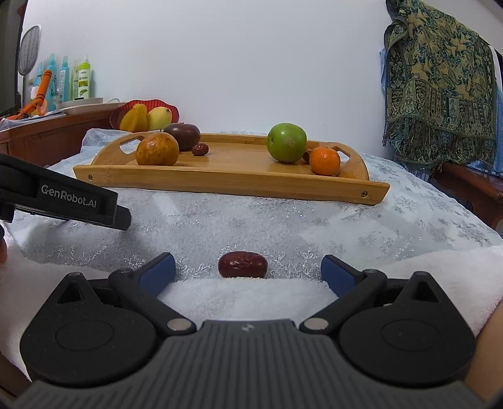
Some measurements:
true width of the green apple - 5.7 cm
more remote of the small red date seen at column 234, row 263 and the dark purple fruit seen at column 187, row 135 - the dark purple fruit
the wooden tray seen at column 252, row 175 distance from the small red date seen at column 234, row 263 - 10.9 cm
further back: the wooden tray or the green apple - the green apple
